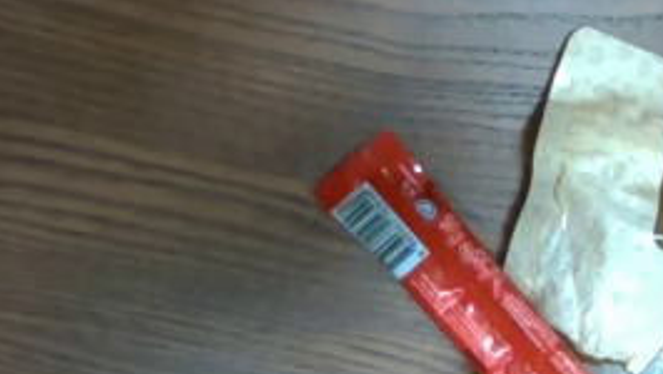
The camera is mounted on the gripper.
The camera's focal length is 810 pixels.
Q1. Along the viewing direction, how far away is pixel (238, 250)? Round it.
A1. around 28cm

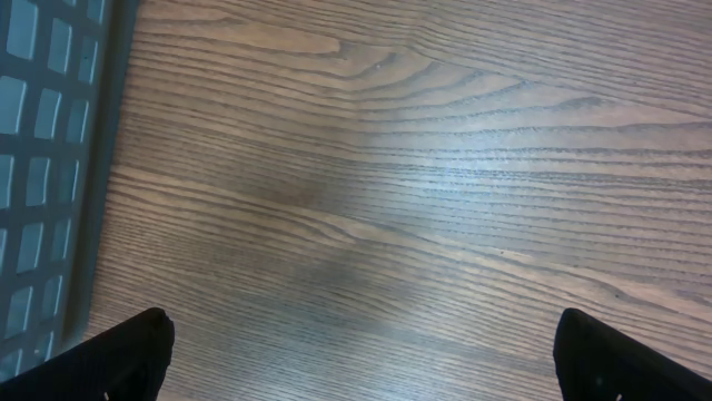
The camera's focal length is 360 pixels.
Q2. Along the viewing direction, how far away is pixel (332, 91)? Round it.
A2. around 26cm

